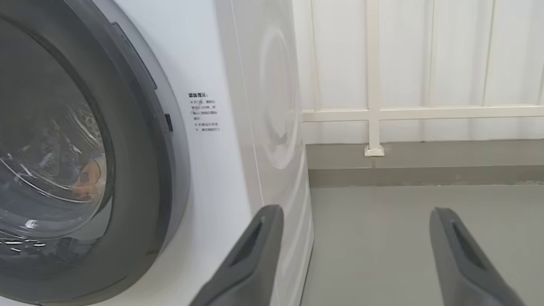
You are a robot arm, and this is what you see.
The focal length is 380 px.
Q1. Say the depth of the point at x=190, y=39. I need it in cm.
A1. It's roughly 41.0 cm from the lens.

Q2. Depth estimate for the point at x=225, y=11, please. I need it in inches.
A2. The depth is 16.3 in.

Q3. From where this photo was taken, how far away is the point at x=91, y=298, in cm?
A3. The camera is 52.3 cm from the point at x=91, y=298.

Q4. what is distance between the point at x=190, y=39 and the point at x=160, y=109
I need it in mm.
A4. 79 mm or so.

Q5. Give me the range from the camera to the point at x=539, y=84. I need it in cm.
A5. I'd estimate 105.6 cm.

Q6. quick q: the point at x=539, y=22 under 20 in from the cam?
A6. no

